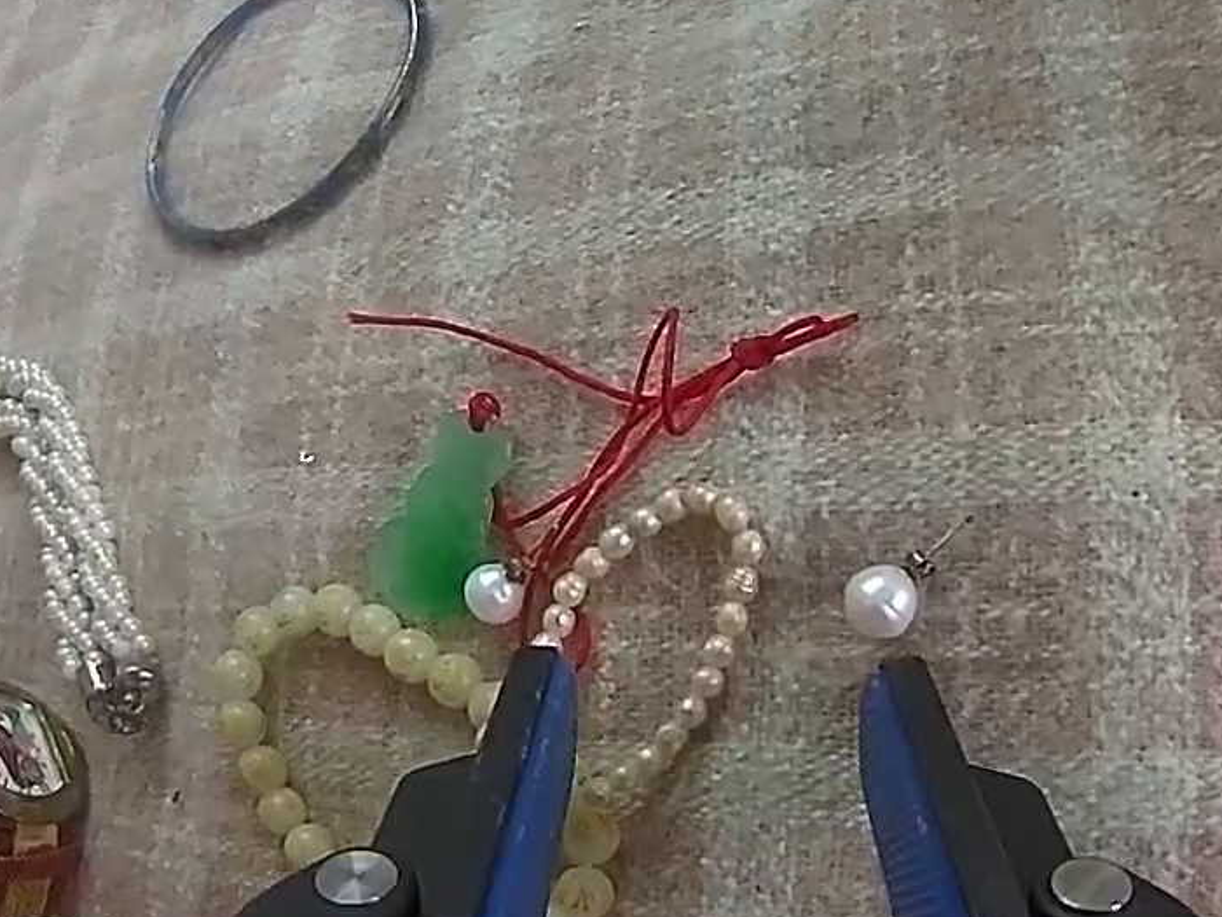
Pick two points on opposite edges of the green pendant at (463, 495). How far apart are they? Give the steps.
True span ≈ 3.1 cm
Endpoints: (398, 614), (501, 428)
Span in pixels = sqrt((501 - 398)^2 + (614 - 428)^2) = 213 px
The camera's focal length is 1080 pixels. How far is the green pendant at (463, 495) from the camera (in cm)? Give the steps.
Distance = focal length * true span / span in pixels = 1080 * 3.1 / 213 = 15.7 cm
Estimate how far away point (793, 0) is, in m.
0.162
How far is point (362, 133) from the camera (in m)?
0.187
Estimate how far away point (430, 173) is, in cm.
17.7
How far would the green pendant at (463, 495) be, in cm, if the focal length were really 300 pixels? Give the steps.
Distance = focal length * true span / span in pixels = 300 * 3.1 / 213 = 4.4 cm
